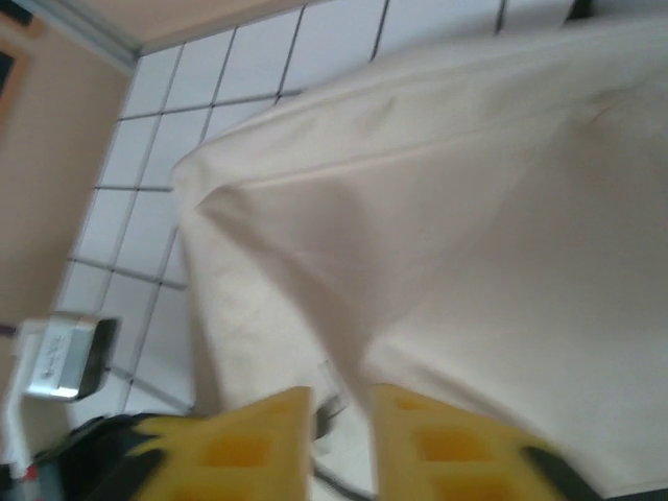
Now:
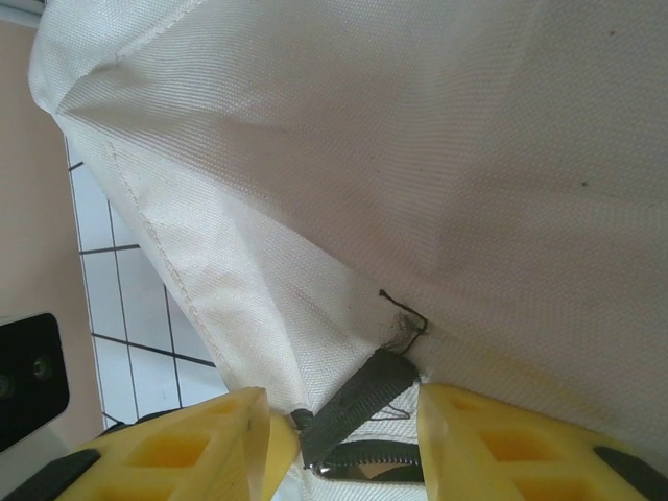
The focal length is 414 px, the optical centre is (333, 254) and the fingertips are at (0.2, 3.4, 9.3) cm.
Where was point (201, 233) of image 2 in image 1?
[245, 305]
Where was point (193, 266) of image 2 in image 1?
[234, 321]
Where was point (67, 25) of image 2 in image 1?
[212, 155]
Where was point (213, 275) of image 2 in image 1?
[244, 330]
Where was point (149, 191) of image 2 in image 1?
[226, 269]
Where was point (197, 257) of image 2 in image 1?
[238, 317]
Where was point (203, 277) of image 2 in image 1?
[237, 329]
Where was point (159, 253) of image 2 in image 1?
[215, 306]
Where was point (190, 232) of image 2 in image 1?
[239, 302]
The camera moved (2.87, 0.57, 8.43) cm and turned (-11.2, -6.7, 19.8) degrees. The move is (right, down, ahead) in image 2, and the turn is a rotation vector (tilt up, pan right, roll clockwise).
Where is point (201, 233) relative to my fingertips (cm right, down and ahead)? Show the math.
Same point in image 1: (245, 305)
Lens distortion: small
Without the rotation = (245, 305) rotated by (11.2, 6.7, -19.8) degrees = (303, 243)
Parallax in x = 303 - 201 = 102 px
Pixels from centre = 303 - 333 = -30 px
Depth = (focal length * move right - pixels from centre * move ahead) / parallax = (414 * 2.87 - (-30) * 8.43) / 102 = (1188.18 - (-252.9)) / 102 = 1441.08 / 102 = 14.1 cm
Right of the camera = (x - centre x) * depth / focal length = (201 - 333) * 14.1 / 414 = -4.5 cm
Down from the camera = (y - centre y) * depth / focal length = (233 - 254) * 14.1 / 414 = -0.7 cm
From the fingertips = (right, down, depth) - fingertips = (-4.5, -0.7, 14.1) - (0.2, 3.4, 9.3) = (-4.7, -4.1, 4.8) cm
If I closed now, would that point be between the fingertips? no
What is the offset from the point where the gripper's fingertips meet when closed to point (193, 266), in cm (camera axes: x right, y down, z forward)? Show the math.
Same point in image 1: (234, 321)
Lens distortion: small
Without the rotation = (234, 321) rotated by (11.2, 6.7, -19.8) degrees = (298, 261)
Parallax in x = 298 - 193 = 105 px
Pixels from centre = 298 - 333 = -35 px
Depth = (focal length * move right - pixels from centre * move ahead) / parallax = (414 * 2.87 - (-35) * 8.43) / 105 = (1188.18 - (-295.05)) / 105 = 1483.23 / 105 = 14.1 cm
Right of the camera = (x - centre x) * depth / focal length = (193 - 333) * 14.1 / 414 = -4.8 cm
Down from the camera = (y - centre y) * depth / focal length = (266 - 254) * 14.1 / 414 = 0.4 cm
From the fingertips = (right, down, depth) - fingertips = (-4.8, 0.4, 14.1) - (0.2, 3.4, 9.3) = (-5.0, -3.0, 4.8) cm
If I closed now, would that point be between the fingertips? no
